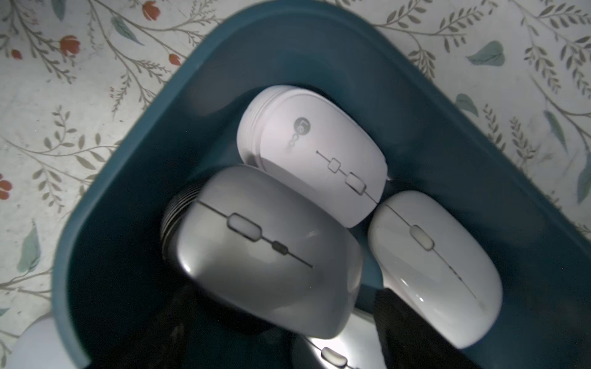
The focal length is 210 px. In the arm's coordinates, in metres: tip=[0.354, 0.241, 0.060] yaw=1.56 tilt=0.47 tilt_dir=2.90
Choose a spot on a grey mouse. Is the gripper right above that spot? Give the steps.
Grey mouse: pixel (259, 246)
Where the gripper would land: (287, 298)
Offset right in the image ≈ -0.013 m
Offset up in the image ≈ 0.024 m
Image right, in the arm's axes = (cos(yaw), sin(yaw)) = (cos(1.56), sin(1.56)) = (0.011, 1.000)
Image up, in the arm's axes = (-sin(yaw), cos(yaw)) = (-1.000, 0.011)
Move = offset right × image right + offset up × image up = -0.013 × (0.011, 1.000) + 0.024 × (-1.000, 0.011) = (-0.024, -0.013) m
New position = tip + move = (0.354, 0.241) + (-0.024, -0.013) = (0.330, 0.228) m
Distance to move = √((-0.024)² + (-0.013)²) = 0.027 m
Lined up (within 0.02 m)? 0.027 ≥ 0.02, so no
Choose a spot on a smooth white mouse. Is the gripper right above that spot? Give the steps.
Smooth white mouse: pixel (440, 272)
Where the gripper would land: (287, 298)
Offset right in the image ≈ 0.098 m
Offset up in the image ≈ -0.002 m
Image right, in the arm's axes = (cos(yaw), sin(yaw)) = (cos(1.56), sin(1.56)) = (0.011, 1.000)
Image up, in the arm's axes = (-sin(yaw), cos(yaw)) = (-1.000, 0.011)
Move = offset right × image right + offset up × image up = 0.098 × (0.011, 1.000) + (-0.002) × (-1.000, 0.011) = (0.003, 0.098) m
New position = tip + move = (0.354, 0.241) + (0.003, 0.098) = (0.357, 0.339) m
Distance to move = √(0.003² + 0.098²) = 0.098 m
Lined up (within 0.02 m)? 0.098 ≥ 0.02, so no
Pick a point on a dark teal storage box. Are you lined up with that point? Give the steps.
Dark teal storage box: pixel (304, 44)
Where the gripper would land: (287, 298)
Offset right in the image ≈ 0.007 m
Offset up in the image ≈ 0.107 m
Image right, in the arm's axes = (cos(yaw), sin(yaw)) = (cos(1.56), sin(1.56)) = (0.011, 1.000)
Image up, in the arm's axes = (-sin(yaw), cos(yaw)) = (-1.000, 0.011)
Move = offset right × image right + offset up × image up = 0.007 × (0.011, 1.000) + 0.107 × (-1.000, 0.011) = (-0.107, 0.008) m
New position = tip + move = (0.354, 0.241) + (-0.107, 0.008) = (0.247, 0.249) m
Distance to move = √((-0.107)² + 0.008²) = 0.107 m
Lined up (within 0.02 m)? 0.107 ≥ 0.02, so no
